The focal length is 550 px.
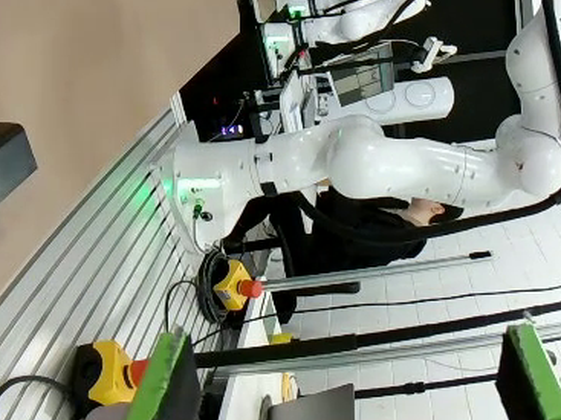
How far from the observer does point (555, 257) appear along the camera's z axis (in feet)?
12.264

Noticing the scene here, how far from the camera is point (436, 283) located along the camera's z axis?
3.894 m

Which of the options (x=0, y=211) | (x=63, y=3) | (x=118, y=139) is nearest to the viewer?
(x=0, y=211)

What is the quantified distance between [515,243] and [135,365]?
3932mm

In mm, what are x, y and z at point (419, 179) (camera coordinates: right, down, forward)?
(240, -52, 936)

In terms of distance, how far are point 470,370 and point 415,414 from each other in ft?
1.342

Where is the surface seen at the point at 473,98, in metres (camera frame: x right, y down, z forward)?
(1.848, -1.079, 5.045)

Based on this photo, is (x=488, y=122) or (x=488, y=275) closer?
(x=488, y=275)

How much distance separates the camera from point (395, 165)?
3.046 feet

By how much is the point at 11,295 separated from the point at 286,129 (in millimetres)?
1632

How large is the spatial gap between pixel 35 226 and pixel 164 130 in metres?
0.635

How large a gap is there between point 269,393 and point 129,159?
0.648 metres

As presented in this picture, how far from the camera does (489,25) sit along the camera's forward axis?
4646mm

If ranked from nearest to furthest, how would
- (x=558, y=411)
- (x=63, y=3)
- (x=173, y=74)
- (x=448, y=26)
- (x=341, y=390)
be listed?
(x=558, y=411)
(x=63, y=3)
(x=173, y=74)
(x=341, y=390)
(x=448, y=26)

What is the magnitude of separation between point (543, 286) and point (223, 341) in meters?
3.117

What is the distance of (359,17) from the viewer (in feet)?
6.262

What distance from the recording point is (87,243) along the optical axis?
705 millimetres

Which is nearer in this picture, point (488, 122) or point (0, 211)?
point (0, 211)

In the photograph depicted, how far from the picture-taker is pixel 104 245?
0.747 metres

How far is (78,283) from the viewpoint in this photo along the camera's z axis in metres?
0.668

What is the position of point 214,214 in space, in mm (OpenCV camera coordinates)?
(-123, 9, 1030)

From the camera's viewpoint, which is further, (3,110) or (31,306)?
(31,306)

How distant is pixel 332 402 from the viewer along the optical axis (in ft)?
3.585
